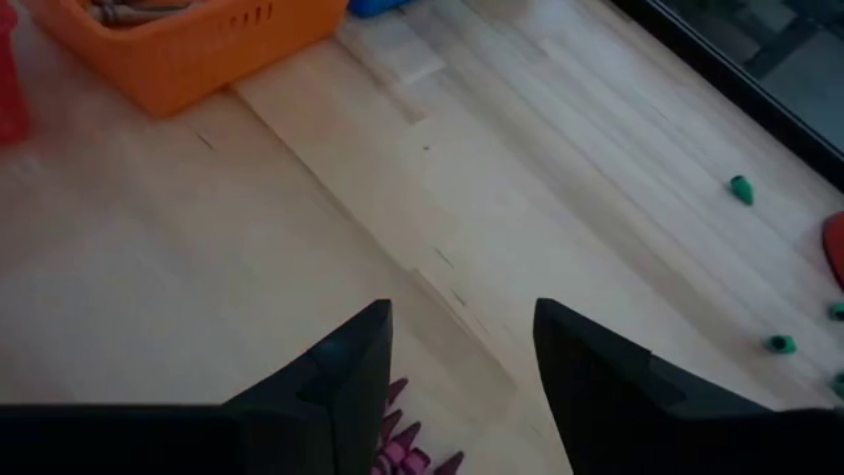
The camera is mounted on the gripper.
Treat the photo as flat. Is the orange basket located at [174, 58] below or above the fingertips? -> above
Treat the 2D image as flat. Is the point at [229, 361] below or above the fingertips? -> below
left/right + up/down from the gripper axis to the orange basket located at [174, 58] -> left by 11.3 cm / up by 6.4 cm
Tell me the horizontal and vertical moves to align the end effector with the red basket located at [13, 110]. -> left by 16.7 cm / up by 4.5 cm
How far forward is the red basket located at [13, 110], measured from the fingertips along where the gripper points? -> about 7.1 cm
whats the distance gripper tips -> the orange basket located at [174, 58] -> about 15.9 cm
